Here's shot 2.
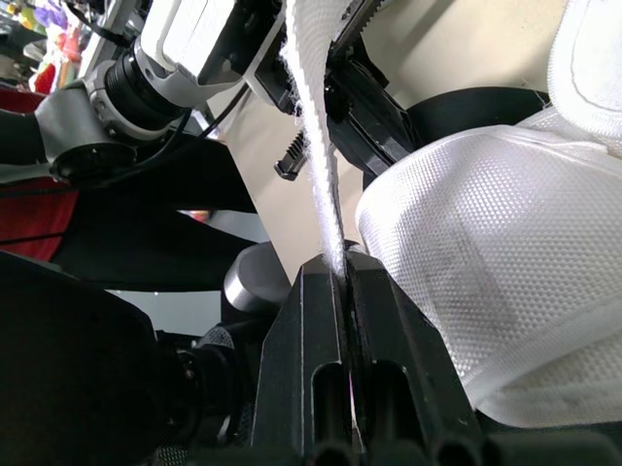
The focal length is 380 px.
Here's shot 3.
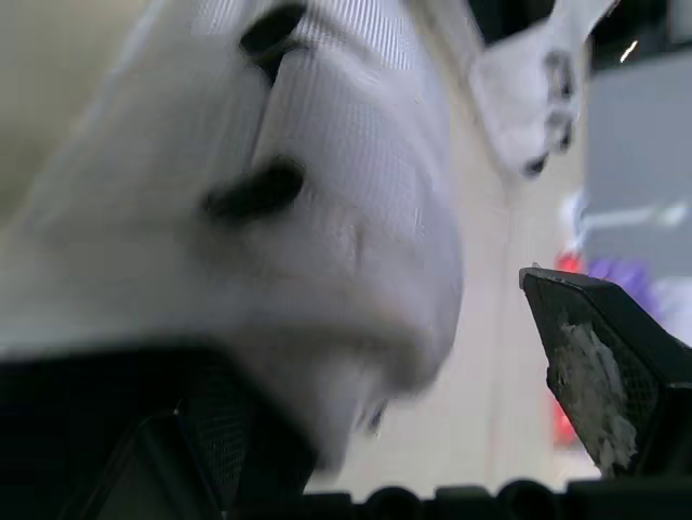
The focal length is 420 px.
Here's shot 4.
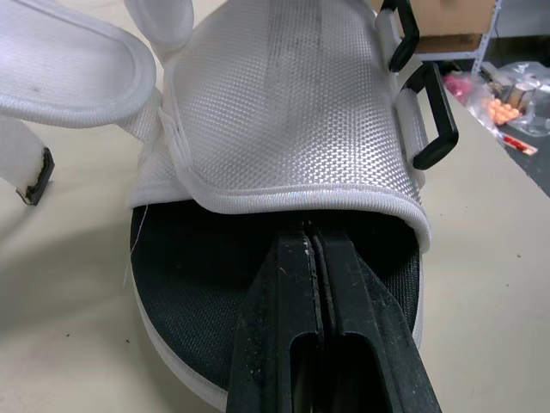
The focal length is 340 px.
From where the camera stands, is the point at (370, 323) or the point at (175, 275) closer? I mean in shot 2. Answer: The point at (370, 323), by the look of it.
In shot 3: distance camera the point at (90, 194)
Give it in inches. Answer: It's 4 inches away.
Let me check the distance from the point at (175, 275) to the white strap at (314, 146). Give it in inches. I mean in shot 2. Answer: That's roughly 29 inches.
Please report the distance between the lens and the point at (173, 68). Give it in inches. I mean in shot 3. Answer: That's 4 inches.
